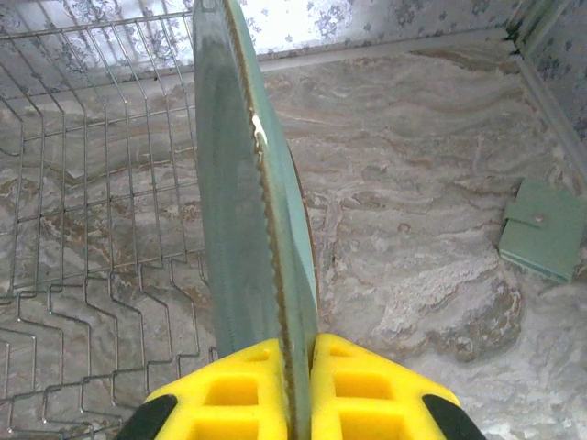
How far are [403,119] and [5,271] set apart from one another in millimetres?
507

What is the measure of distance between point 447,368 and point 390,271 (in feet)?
0.361

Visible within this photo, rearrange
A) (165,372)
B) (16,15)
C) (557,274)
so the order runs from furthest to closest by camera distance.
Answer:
(16,15) → (557,274) → (165,372)

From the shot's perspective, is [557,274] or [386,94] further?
[386,94]

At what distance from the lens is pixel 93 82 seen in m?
0.494

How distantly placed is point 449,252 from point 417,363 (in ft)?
0.415

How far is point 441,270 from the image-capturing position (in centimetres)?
39.2

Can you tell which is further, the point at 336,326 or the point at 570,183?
the point at 570,183

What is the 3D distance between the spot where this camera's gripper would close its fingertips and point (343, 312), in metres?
0.293

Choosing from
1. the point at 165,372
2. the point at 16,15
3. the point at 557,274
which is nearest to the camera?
the point at 165,372

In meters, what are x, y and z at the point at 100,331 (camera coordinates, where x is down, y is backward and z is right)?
(0.115, -0.367, -0.201)

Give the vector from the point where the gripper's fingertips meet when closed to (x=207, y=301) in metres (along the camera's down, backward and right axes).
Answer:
(0.050, -0.286, -0.093)

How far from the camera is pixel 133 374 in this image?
0.352 metres

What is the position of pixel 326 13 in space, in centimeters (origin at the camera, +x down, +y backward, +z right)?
(-28.2, -48.3, 4.4)

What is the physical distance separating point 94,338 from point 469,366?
381mm

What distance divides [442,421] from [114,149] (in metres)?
0.486

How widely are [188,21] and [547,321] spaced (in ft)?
1.787

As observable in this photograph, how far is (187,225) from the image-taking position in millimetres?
413

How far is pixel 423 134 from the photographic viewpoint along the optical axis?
1.515 feet

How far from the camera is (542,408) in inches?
13.40

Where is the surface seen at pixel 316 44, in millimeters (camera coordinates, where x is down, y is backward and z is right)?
(-259, -525, 33)

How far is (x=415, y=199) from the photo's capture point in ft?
1.396

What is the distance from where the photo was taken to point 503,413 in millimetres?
338

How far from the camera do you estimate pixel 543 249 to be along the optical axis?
388 millimetres

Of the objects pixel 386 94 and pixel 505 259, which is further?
pixel 386 94

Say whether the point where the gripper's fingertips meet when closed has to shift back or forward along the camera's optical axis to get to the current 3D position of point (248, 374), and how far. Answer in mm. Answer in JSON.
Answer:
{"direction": "back", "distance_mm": 22}

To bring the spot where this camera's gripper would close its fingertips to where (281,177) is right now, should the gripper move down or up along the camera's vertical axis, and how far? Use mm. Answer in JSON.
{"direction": "up", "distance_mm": 44}
